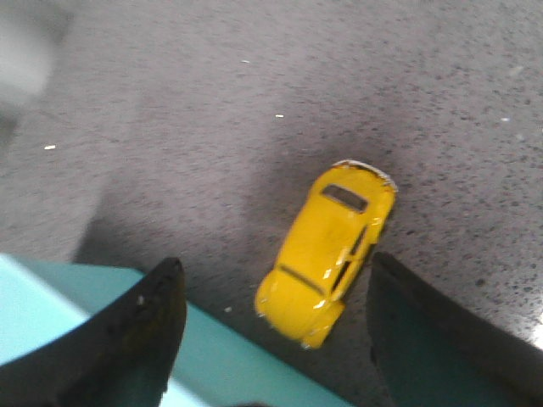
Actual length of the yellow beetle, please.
10.4cm
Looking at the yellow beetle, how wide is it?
4.5cm
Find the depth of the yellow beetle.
21.6cm
